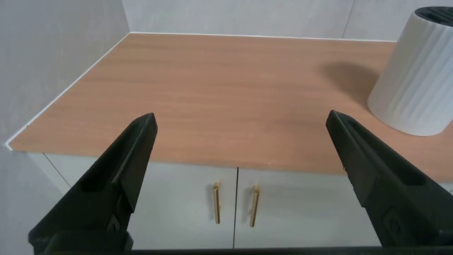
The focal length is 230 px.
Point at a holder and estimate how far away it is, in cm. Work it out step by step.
Location: (416, 74)
Edges: (410, 16), (410, 134)
Span in the image = 134 - 16 = 118 px
Actual span: about 21.3 cm
Depth = focal length * actual span / span in the image = 230 * 21.3 / 118 = 41.5 cm
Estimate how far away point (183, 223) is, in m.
0.613
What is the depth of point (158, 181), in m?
0.444
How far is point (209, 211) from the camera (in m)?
0.538
